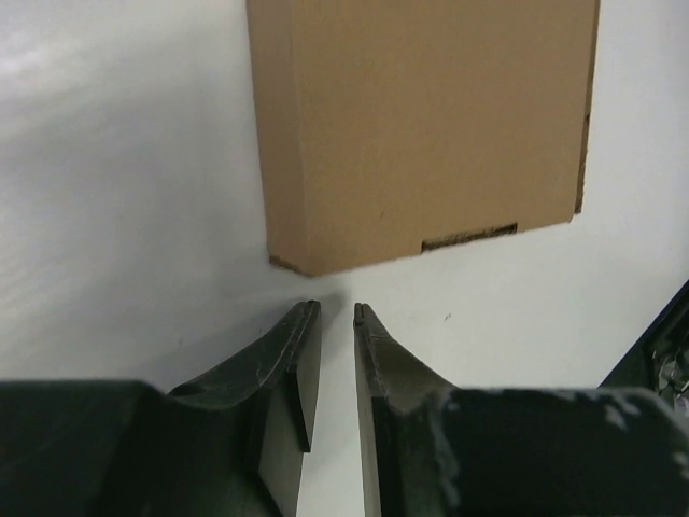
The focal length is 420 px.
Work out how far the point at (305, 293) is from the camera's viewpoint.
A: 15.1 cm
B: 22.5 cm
A
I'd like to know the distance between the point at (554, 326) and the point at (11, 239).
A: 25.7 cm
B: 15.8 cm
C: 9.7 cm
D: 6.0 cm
A
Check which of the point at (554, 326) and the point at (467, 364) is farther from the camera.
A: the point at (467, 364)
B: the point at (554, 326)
B
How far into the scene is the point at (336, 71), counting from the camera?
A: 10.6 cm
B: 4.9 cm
A
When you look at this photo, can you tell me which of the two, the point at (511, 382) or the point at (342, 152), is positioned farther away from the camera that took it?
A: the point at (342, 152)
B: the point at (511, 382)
B
